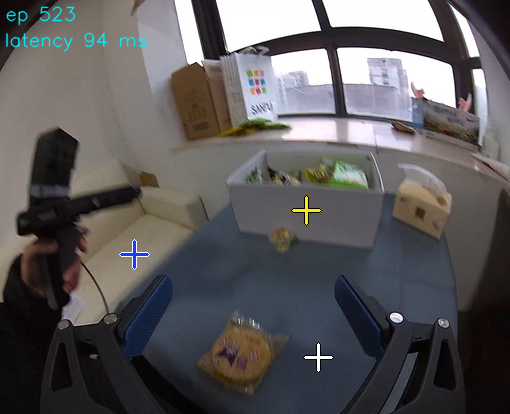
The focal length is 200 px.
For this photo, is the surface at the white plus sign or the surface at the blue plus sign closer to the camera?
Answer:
The surface at the white plus sign
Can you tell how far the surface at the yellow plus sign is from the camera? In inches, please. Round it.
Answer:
13 inches
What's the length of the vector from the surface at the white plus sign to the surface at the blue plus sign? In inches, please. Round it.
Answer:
37 inches
